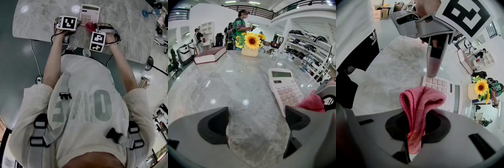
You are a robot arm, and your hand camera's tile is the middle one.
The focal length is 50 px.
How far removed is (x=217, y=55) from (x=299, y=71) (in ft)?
2.15

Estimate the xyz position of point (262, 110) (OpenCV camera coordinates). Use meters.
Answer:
(0.022, 0.062, 0.106)

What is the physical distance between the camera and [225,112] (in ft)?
0.29

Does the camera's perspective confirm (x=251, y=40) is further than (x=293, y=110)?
Yes

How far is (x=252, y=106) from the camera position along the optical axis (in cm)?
11.1

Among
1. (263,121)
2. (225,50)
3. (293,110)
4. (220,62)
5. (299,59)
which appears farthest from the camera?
(299,59)

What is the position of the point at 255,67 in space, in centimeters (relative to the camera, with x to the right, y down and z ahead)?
(1.9, -8.3, 23.4)

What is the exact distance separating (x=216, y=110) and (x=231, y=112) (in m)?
0.03

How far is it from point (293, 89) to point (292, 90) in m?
0.01

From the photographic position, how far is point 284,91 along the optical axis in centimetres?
12.2

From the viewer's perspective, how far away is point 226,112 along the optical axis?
0.09 meters

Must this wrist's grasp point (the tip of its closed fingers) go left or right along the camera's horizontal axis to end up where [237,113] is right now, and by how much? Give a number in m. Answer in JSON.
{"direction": "left", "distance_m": 0.053}

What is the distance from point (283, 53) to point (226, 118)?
2.72 m

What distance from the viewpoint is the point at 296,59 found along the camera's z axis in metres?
0.93

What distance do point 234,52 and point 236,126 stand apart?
441 millimetres

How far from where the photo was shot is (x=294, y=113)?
0.193ft

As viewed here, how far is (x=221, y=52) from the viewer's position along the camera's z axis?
28.2cm

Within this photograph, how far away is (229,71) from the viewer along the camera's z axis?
188mm

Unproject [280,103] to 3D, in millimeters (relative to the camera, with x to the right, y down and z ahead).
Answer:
(68, 48, 103)

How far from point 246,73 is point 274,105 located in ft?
0.47

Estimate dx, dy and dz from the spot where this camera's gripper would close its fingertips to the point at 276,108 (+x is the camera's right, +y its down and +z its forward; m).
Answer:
(0.041, 0.011, 0.002)

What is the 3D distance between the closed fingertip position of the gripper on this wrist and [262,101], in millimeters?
15

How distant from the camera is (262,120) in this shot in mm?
90

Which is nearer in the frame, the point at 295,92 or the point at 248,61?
the point at 295,92

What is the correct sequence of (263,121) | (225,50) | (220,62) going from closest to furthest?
(263,121), (220,62), (225,50)

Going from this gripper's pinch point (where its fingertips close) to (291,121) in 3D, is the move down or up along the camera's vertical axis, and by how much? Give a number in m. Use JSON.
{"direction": "down", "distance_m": 0.019}

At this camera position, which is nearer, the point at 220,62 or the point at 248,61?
the point at 220,62
